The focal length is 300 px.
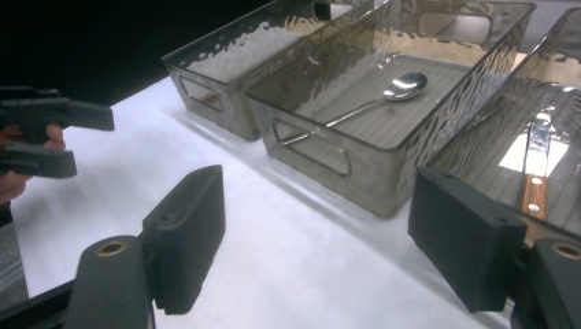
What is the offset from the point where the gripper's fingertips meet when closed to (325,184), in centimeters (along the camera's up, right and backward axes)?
(-1.1, 2.3, -15.7)

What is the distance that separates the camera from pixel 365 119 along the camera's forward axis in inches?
13.01

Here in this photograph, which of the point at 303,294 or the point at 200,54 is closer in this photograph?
the point at 303,294

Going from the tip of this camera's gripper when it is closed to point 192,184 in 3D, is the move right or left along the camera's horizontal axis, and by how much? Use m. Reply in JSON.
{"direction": "left", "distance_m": 0.036}

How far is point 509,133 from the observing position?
276mm

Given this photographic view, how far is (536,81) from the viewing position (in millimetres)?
295

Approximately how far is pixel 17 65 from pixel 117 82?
0.133 meters

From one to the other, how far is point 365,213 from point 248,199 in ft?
0.352

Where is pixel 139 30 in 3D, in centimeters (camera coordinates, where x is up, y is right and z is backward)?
(23.9, -27.0, -52.8)

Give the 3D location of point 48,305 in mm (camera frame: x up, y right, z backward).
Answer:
(-27, -46, -56)

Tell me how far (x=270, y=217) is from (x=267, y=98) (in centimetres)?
11.5

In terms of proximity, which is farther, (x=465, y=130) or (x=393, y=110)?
(x=393, y=110)

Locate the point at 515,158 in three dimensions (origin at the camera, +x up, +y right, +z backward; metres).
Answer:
(0.005, 0.195, -0.255)

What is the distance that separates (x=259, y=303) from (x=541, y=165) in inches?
9.76

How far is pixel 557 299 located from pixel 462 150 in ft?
0.580

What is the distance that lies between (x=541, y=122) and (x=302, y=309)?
0.912 ft

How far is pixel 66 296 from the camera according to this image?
57 mm

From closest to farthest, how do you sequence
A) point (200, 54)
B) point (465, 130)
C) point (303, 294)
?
point (465, 130)
point (303, 294)
point (200, 54)

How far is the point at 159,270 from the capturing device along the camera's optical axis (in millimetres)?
66

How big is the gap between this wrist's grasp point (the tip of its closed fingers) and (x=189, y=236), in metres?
0.055

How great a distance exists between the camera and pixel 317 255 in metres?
0.228

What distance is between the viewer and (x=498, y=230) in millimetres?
63

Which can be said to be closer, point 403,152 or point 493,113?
point 403,152

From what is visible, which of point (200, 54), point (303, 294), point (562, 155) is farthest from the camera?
point (200, 54)

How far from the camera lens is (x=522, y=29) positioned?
289mm

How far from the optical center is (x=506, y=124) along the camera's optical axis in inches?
10.76

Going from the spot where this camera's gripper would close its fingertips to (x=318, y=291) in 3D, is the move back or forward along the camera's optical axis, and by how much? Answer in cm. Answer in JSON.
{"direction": "forward", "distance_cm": 9.6}
